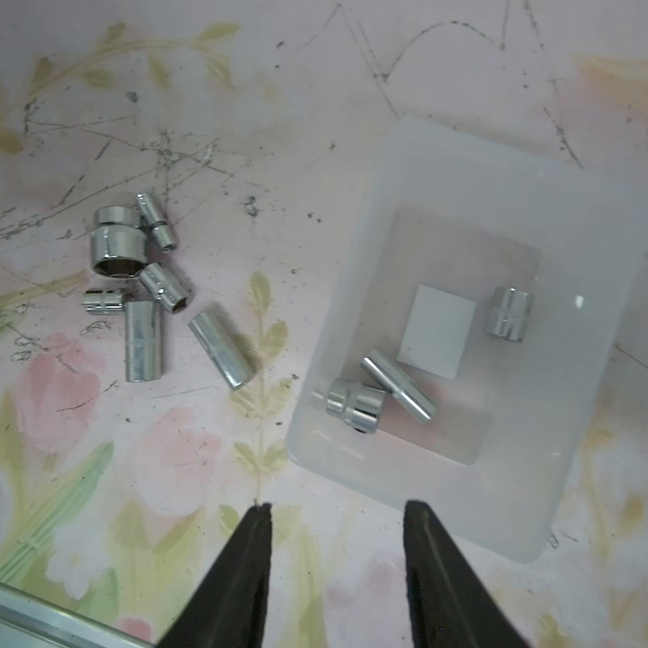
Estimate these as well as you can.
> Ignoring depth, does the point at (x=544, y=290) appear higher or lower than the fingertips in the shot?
Higher.
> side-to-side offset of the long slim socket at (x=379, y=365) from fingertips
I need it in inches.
Right 1.0 inches.
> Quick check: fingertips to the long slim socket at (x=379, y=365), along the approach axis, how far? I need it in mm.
109 millimetres.
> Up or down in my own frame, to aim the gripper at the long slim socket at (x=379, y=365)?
Down.
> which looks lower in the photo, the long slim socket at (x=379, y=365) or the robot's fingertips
The robot's fingertips.
